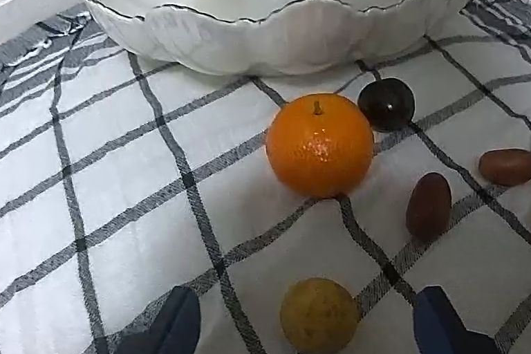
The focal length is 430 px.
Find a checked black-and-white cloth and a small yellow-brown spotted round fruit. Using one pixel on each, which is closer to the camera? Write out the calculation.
Checked black-and-white cloth: pixel (0, 213), depth ≈ 19.0 cm
Small yellow-brown spotted round fruit: pixel (318, 314), depth ≈ 13.3 cm
Comparison: 13.3 < 19.0
Answer: small yellow-brown spotted round fruit
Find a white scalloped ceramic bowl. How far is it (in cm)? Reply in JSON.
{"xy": [200, 39], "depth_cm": 18.5}
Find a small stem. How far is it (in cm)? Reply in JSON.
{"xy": [317, 108], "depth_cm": 17.1}
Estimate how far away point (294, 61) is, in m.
0.21
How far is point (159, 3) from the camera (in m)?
0.30
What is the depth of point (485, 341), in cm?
8.4
